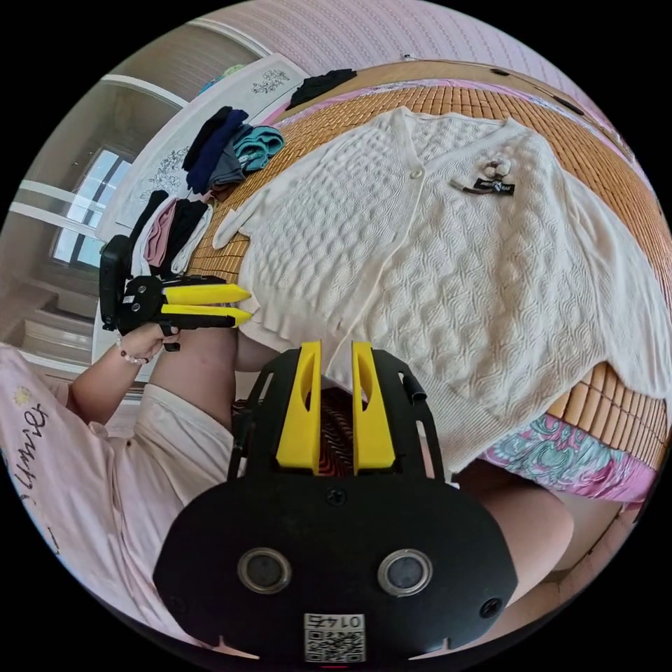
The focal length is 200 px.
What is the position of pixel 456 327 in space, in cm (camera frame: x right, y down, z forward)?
(11.6, -1.6, 17.2)

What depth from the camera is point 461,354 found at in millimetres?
167

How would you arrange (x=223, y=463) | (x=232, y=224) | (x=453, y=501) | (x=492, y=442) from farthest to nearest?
(x=232, y=224)
(x=223, y=463)
(x=492, y=442)
(x=453, y=501)

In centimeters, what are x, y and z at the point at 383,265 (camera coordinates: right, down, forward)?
(5.4, -9.3, 22.0)

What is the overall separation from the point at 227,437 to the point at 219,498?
335mm

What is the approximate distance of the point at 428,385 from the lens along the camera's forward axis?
0.184 metres

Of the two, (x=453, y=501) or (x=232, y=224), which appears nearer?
(x=453, y=501)

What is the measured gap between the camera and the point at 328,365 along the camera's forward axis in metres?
0.256

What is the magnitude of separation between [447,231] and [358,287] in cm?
12.9

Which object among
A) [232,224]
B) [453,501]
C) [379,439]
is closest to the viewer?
[453,501]

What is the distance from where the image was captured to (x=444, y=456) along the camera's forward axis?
17.3cm

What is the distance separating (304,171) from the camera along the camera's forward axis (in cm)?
35.8

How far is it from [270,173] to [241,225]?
0.769ft

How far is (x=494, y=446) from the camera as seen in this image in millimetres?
160

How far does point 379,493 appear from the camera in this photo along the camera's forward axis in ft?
0.148

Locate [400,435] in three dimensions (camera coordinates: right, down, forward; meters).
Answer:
(0.023, 0.034, 0.066)

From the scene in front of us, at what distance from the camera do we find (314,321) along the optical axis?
263 millimetres

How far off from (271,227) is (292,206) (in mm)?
61

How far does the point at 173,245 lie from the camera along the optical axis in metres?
0.534

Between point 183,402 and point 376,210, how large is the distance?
1.463ft

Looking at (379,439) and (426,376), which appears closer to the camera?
(379,439)
